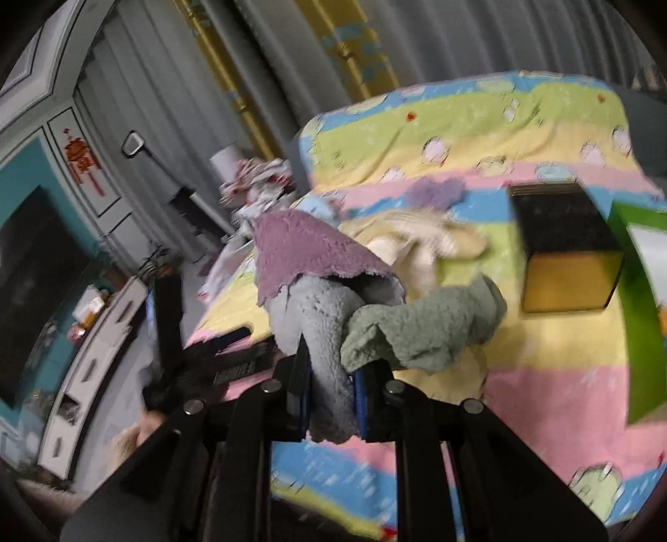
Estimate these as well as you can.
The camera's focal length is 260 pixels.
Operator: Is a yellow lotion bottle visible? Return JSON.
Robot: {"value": false}
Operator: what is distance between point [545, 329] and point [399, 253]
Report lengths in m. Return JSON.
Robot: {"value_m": 0.20}
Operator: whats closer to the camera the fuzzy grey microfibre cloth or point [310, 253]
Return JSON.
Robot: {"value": "fuzzy grey microfibre cloth"}
